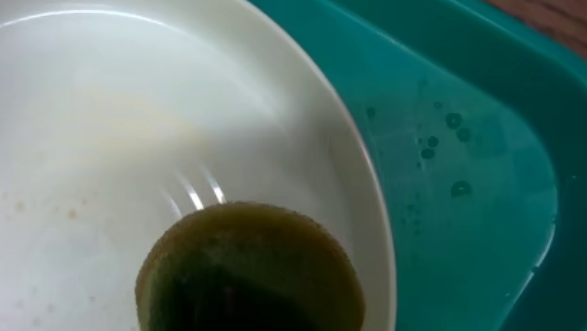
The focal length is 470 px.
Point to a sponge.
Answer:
(251,282)

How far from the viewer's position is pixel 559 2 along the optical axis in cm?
14.8

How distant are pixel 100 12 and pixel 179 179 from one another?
58 millimetres

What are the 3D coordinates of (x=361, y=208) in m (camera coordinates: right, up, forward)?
(0.018, -0.012, 0.133)

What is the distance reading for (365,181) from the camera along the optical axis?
0.131 m

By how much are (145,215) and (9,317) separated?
5.4 cm

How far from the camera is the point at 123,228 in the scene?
137 mm

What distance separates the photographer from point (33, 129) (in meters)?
0.137

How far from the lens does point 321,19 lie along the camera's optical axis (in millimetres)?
145

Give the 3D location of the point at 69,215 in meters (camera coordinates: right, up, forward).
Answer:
(-0.070, -0.016, 0.137)

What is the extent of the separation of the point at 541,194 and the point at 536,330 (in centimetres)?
3.8

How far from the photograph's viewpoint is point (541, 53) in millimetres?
128

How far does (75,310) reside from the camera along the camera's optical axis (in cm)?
13.5

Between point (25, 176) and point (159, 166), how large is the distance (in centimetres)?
4.4

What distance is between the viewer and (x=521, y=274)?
0.143 m
